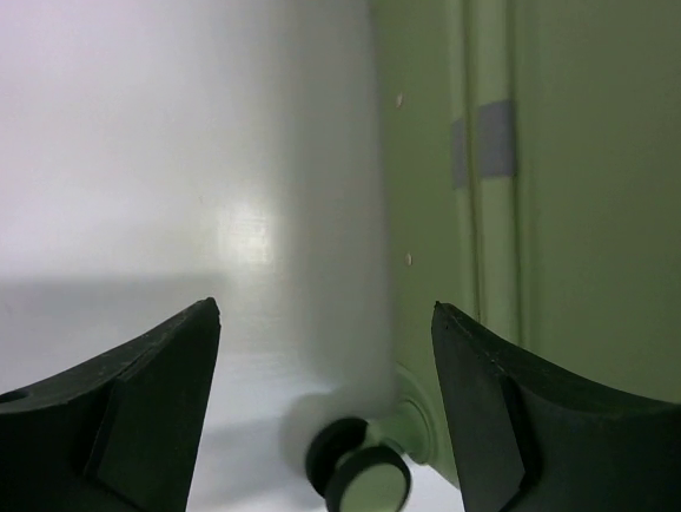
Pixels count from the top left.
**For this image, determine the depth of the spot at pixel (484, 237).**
Estimated at 0.20m.

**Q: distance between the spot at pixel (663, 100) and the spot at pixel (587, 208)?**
roughly 0.04m

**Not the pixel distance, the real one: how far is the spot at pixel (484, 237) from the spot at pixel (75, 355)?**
About 0.22m apart.

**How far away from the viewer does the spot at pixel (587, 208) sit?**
Depth: 0.16m.

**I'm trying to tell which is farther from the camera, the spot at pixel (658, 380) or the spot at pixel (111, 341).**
My answer is the spot at pixel (111, 341).

